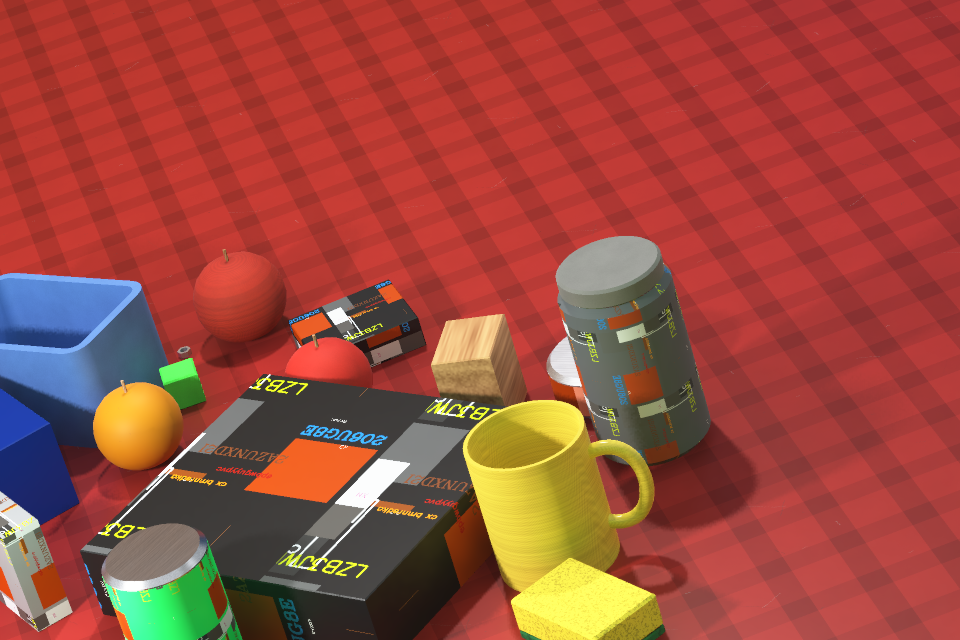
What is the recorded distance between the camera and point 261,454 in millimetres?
2790

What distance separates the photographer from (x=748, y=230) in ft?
9.852

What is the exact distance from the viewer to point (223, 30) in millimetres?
3568

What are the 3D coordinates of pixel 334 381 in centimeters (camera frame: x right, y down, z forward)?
(-10.7, 4.5, 287.7)

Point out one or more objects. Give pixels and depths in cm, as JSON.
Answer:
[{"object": "block", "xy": [478, 362], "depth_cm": 280.4}]

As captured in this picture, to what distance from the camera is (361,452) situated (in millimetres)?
2757

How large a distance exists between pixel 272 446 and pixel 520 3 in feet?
2.553

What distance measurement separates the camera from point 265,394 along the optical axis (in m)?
2.862

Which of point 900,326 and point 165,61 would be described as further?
point 165,61

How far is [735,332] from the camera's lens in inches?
113.32

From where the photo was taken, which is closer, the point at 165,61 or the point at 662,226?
the point at 662,226

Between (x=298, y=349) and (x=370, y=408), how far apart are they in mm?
125

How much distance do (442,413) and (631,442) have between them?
13.9cm

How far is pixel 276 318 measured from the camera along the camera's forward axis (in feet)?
9.966

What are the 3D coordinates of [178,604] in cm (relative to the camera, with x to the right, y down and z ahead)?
(-20.0, 18.9, 259.2)

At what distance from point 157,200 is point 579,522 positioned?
0.797 meters

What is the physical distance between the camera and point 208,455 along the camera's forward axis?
2.808 meters
